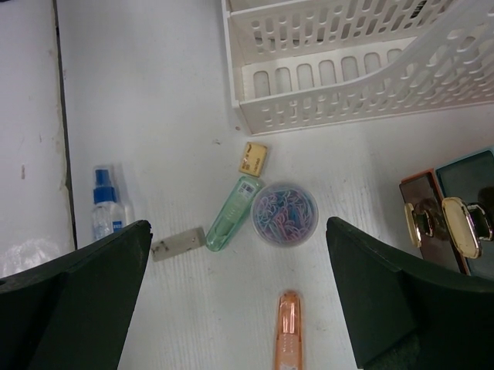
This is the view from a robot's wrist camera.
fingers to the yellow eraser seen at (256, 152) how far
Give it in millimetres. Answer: Roughly 177 mm.
